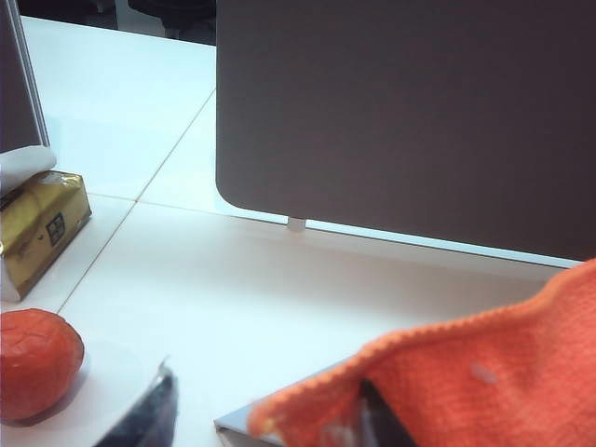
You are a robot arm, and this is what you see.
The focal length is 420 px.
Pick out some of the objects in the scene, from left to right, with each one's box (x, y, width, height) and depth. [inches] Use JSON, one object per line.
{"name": "red fruit", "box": [0, 309, 84, 112], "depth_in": 10.9}
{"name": "dark gray partition panel", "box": [0, 0, 48, 153], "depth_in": 18.4}
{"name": "gold tissue pack", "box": [0, 171, 91, 131], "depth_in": 15.6}
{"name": "dark gray partition panel", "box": [217, 0, 379, 260], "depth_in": 16.7}

